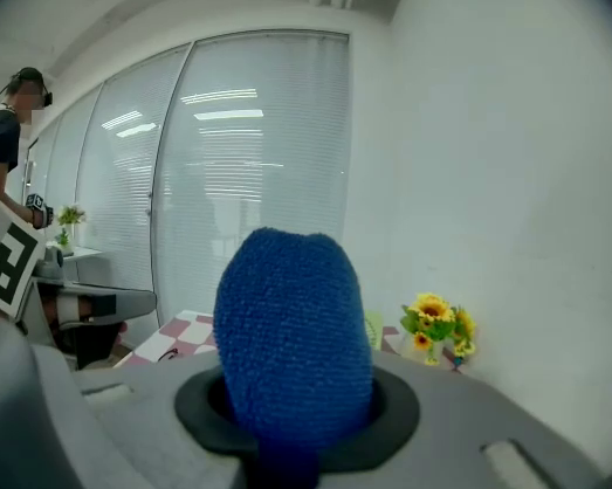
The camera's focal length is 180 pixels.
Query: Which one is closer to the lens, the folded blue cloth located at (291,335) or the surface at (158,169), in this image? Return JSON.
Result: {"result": "folded blue cloth located at (291,335)"}
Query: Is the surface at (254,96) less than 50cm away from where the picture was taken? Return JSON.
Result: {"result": false}
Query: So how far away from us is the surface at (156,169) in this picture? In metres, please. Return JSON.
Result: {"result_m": 0.810}
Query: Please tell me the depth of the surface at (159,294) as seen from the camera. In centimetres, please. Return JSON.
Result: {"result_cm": 89.5}
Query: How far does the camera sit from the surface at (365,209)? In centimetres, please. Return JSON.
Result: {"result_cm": 83.2}
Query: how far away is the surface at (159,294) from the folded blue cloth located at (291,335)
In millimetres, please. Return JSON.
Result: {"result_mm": 1277}
